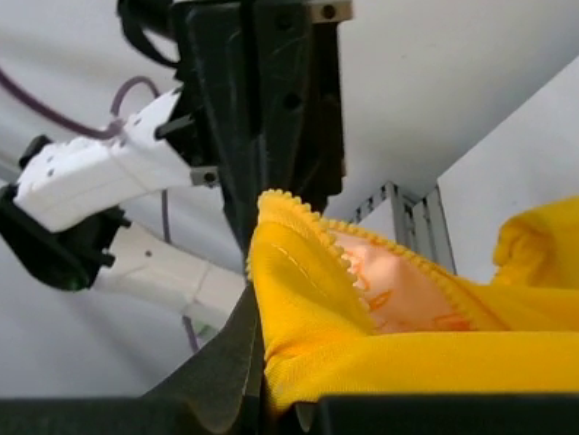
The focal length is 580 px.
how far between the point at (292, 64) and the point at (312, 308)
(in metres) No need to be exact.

Roughly 0.14 metres in a straight line.

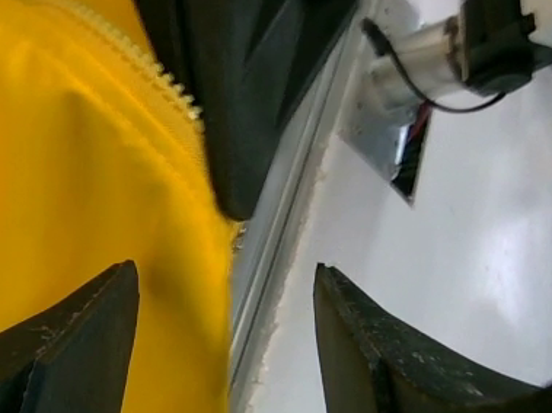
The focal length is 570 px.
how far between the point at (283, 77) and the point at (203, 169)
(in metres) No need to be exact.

Roughly 0.04 metres in a straight line.

